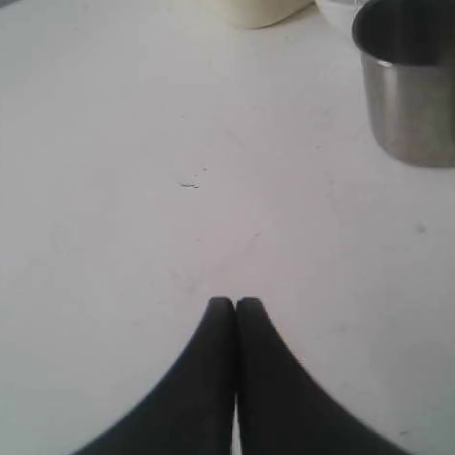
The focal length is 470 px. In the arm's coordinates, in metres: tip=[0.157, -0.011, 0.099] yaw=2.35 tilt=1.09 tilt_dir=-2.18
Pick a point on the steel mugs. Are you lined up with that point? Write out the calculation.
Steel mugs: at (414, 85)
Spot straight below the gripper: (309, 434)
Offset right in the picture ≈ 0.073 m
Offset up in the picture ≈ 0.131 m
Picture right, in the arm's axes = (cos(yaw), sin(yaw)) = (cos(2.35), sin(2.35)) = (-0.703, 0.711)
Picture up, in the arm's axes = (-sin(yaw), cos(yaw)) = (-0.711, -0.703)
Move = offset right × picture right + offset up × picture up = 0.073 × (-0.703, 0.711) + 0.131 × (-0.711, -0.703) = (-0.144, -0.040) m
New position = tip + move = (0.157, -0.011) + (-0.144, -0.040) = (0.013, -0.051) m
Length of the move = √((-0.144)² + (-0.040)²) = 0.149 m
Lined up (within 0.02 m)? 0.149 ≥ 0.02, so no
